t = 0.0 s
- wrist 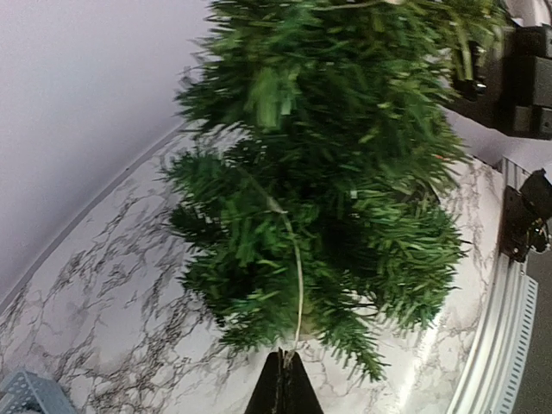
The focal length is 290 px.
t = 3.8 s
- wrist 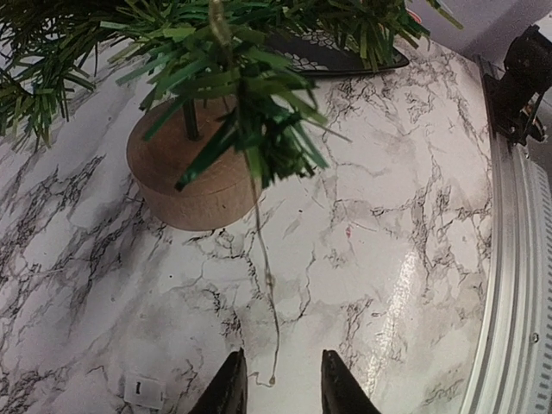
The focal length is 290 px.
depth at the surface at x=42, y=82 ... 8.4 cm.
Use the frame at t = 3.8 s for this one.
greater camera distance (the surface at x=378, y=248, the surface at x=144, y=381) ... The surface at x=378, y=248.
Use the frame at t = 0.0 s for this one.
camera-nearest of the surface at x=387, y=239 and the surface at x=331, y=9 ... The surface at x=331, y=9.
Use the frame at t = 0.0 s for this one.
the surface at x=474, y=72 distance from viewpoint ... 12.7 cm.
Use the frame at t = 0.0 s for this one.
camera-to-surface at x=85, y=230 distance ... 46.9 cm.
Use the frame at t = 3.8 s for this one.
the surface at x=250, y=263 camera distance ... 21.1 cm.
